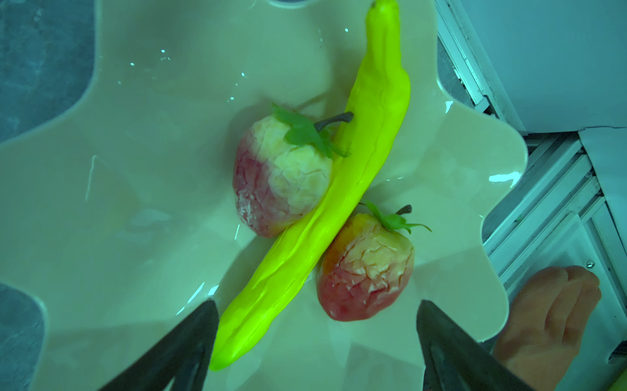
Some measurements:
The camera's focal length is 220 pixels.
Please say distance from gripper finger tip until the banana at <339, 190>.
Approx. 62 mm.
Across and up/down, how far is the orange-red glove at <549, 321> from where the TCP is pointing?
Right by 237 mm; down by 124 mm.
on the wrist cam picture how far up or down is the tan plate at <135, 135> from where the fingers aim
Up by 64 mm.
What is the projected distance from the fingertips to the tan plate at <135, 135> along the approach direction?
Approx. 38 mm.
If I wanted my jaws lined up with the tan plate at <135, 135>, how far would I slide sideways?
Left by 84 mm.
